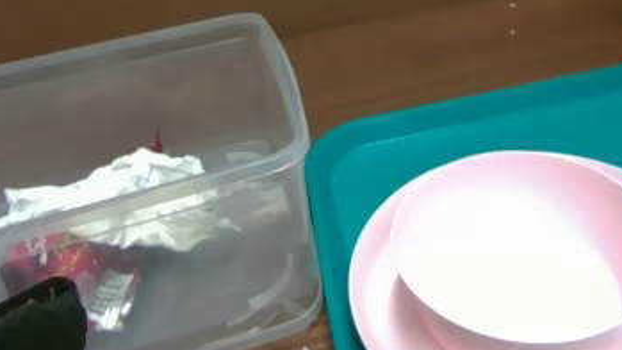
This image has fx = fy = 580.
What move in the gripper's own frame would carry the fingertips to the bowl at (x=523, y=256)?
Right by 0.085 m, down by 0.135 m and forward by 0.170 m
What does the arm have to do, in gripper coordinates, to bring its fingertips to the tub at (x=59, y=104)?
Left by 0.198 m, down by 0.093 m and forward by 0.266 m
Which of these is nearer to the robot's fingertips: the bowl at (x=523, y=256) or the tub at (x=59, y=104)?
The bowl
